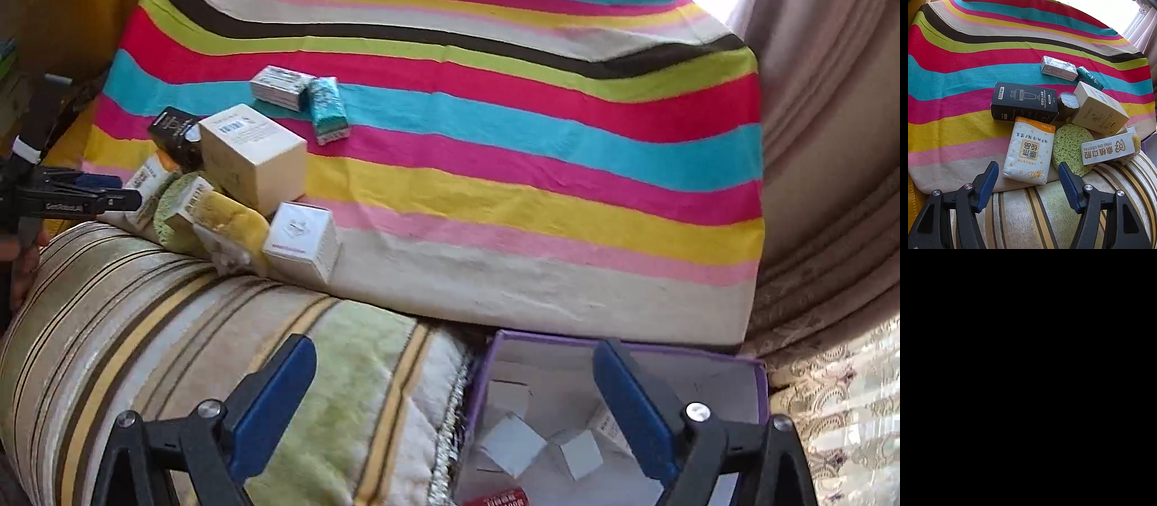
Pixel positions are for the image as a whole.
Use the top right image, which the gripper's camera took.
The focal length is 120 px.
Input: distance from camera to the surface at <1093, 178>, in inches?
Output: Roughly 5.4 inches from the viewpoint.
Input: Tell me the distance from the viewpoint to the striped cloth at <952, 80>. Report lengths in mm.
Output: Roughly 171 millimeters.
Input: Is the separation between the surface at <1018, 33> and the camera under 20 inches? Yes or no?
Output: yes
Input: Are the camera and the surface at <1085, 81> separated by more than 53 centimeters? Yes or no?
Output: no
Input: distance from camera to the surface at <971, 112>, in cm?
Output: Maybe 15.7 centimeters.
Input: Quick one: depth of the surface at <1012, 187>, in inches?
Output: Around 5.2 inches.
